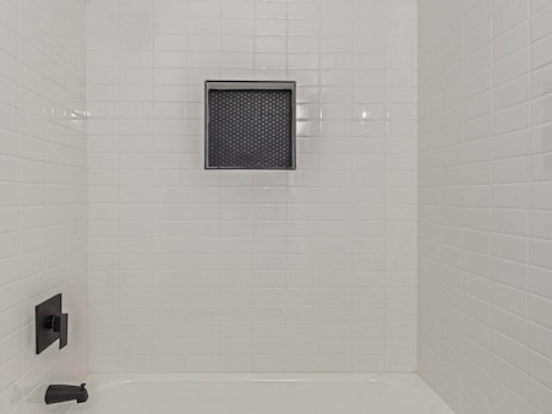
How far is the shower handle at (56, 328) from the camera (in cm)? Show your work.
Opposite edges: (61, 313), (61, 349)
Real size: about 11.0 cm
Size in the image = 349 - 313 = 36 px
Focal length: about 480 px
Depth = focal length * real size / size in the image = 480 * 11.0 / 36 = 146.7 cm
